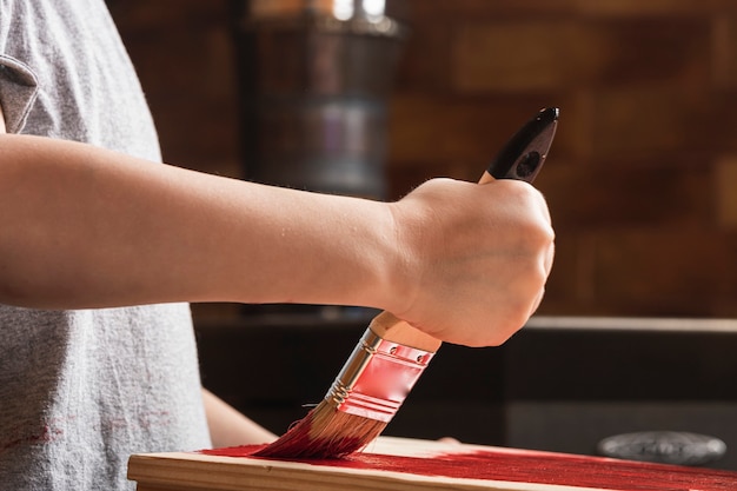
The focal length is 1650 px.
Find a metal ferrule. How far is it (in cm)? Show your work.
Pixel: (377, 378)
Opposite edges: (337, 407), (416, 349)
Size in pixels = √((416 - 337)² + (407 - 349)²) = 98 px
Real size ≈ 4.6 cm
Distance from the camera = focal length × real size / size in pixels = 1650 × 4.6 / 98 = 77.4 cm
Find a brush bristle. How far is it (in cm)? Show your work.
Pixel: (324, 435)
Opposite edges: (254, 453), (385, 423)
Size in pixels = √((385 - 254)² + (453 - 423)²) = 134 px
Real size ≈ 6.3 cm
Distance from the camera = focal length × real size / size in pixels = 1650 × 6.3 / 134 = 77.6 cm
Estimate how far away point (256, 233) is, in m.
0.706
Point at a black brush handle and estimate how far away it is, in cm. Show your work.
Pixel: (525, 150)
Opposite edges: (484, 183), (559, 111)
Size in pixels = √((559 - 484)² + (183 - 111)²) = 104 px
Real size ≈ 4.8 cm
Distance from the camera = focal length × real size / size in pixels = 1650 × 4.8 / 104 = 76.2 cm
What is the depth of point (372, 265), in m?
0.722
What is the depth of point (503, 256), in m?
0.747
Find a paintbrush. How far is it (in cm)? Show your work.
Pixel: (394, 342)
Opposite edges: (314, 457), (557, 108)
Size in pixels = √((557 - 314)² + (457 - 108)²) = 425 px
Real size ≈ 19.9 cm
Distance from the camera = focal length × real size / size in pixels = 1650 × 19.9 / 425 = 77.3 cm
